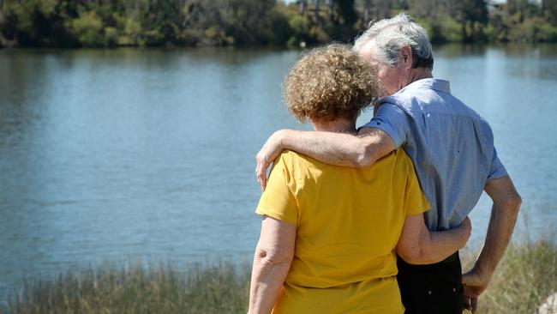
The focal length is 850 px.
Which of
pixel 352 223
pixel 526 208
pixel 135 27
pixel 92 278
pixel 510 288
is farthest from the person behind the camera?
pixel 135 27

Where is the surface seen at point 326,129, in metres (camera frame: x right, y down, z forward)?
(0.12, -0.07, 2.21)

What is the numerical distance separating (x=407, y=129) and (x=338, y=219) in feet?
1.10

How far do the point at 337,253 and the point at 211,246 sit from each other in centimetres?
857

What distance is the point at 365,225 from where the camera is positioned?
2.16 metres

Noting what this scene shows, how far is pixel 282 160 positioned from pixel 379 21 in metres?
0.62

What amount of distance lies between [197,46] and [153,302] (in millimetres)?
50925

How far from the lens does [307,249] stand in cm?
217

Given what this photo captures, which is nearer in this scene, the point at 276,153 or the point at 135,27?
the point at 276,153

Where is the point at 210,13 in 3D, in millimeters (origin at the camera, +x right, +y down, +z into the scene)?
(-4657, -9812, 58094)

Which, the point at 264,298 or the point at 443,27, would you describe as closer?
the point at 264,298

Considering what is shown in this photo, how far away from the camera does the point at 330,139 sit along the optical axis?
213cm

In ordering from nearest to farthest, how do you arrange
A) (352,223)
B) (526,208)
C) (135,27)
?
1. (352,223)
2. (526,208)
3. (135,27)

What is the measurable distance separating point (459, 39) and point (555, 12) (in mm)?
7531

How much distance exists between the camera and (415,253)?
2334 mm

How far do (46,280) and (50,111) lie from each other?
15.6 meters

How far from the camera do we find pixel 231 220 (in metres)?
11.8

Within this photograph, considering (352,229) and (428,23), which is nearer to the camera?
(352,229)

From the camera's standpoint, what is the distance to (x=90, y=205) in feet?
41.7

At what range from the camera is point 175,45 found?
186ft

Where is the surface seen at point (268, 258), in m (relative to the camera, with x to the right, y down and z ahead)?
(-0.03, 0.26, 2.17)

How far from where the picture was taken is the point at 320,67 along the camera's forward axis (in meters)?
2.15

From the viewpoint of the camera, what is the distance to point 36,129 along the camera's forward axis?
19672 mm
